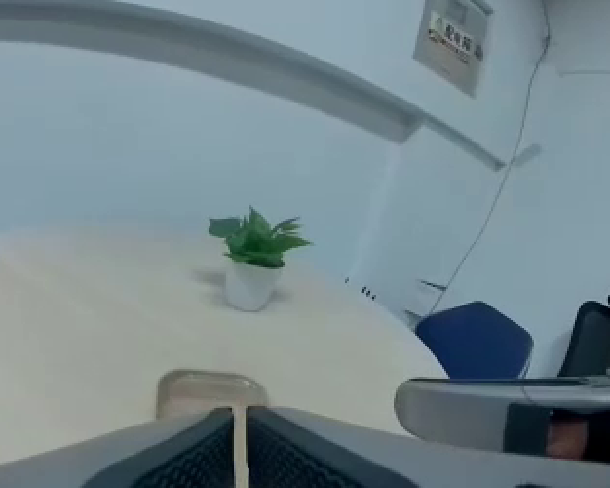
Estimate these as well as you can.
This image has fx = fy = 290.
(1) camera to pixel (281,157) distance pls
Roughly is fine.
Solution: It's 1.27 m away.
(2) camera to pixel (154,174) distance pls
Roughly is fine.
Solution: It's 1.09 m away.
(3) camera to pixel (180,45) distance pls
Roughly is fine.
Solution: It's 0.98 m away.
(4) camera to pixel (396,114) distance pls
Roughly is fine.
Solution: It's 1.43 m away.
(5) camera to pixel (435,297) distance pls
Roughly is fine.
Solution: It's 1.73 m away.
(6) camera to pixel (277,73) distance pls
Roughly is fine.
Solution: It's 1.16 m away.
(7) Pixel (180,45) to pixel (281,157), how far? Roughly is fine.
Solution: Estimated: 0.62 m.
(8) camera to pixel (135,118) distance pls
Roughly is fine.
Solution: Roughly 0.99 m from the viewpoint.
